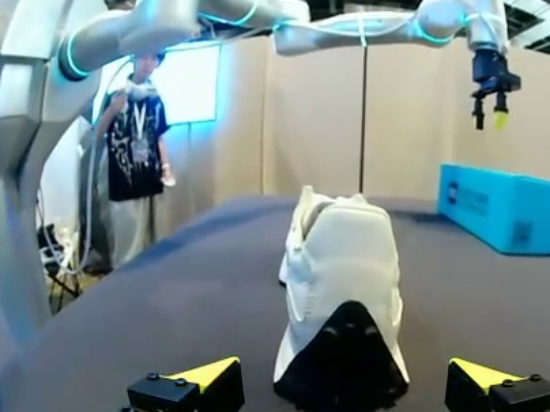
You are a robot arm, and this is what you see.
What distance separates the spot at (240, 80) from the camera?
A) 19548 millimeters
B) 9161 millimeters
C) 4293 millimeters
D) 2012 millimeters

D

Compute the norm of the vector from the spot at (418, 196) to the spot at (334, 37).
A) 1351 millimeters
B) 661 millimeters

A

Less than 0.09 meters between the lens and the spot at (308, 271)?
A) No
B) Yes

A

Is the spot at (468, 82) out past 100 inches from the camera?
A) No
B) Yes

A

